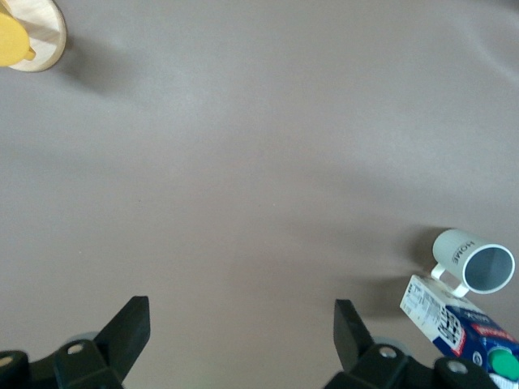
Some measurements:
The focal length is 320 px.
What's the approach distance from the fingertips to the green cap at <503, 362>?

It's 23.1 centimeters.

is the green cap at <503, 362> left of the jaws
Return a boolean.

False

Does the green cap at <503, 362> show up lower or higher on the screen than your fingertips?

In the shot, the green cap at <503, 362> appears lower than the fingertips.

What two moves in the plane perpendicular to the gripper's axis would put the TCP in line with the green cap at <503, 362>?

The gripper should go 32.6 centimeters to the right and 17.4 centimeters down.

